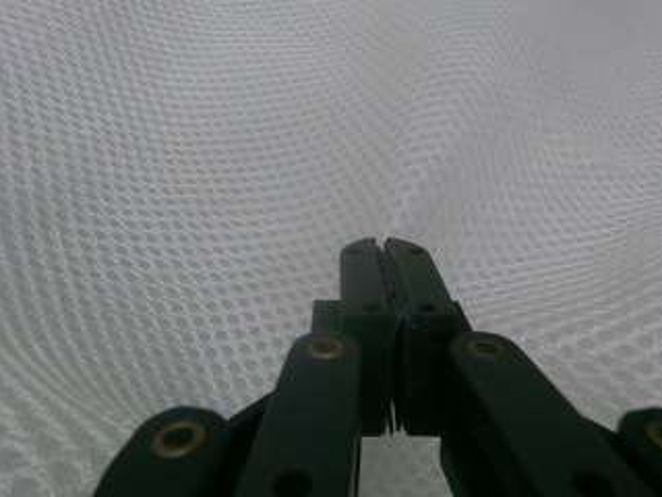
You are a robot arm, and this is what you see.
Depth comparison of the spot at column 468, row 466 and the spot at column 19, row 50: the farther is the spot at column 19, row 50.
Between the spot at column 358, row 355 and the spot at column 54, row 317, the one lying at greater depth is the spot at column 54, row 317.
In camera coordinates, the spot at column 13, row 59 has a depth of 16.3 centimetres.
